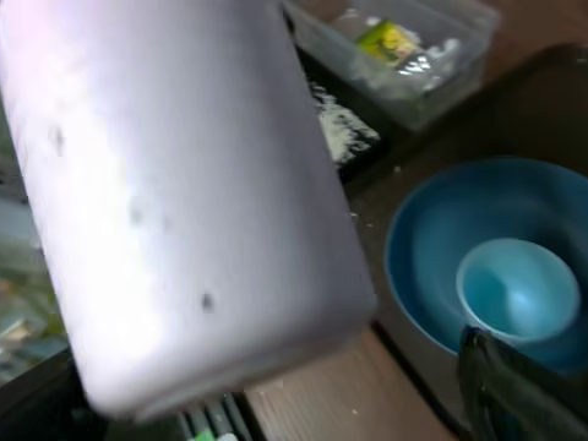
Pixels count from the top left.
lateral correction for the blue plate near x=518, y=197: right by 9.2 in
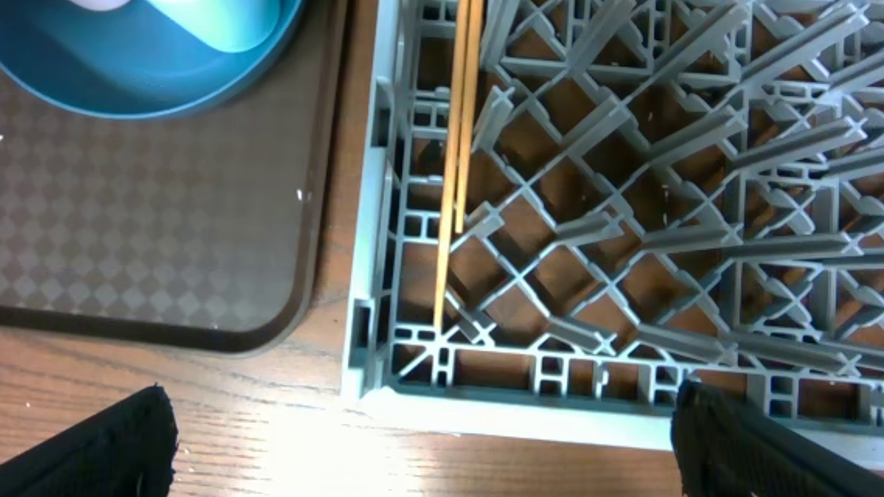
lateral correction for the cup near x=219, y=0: left by 3.9 in
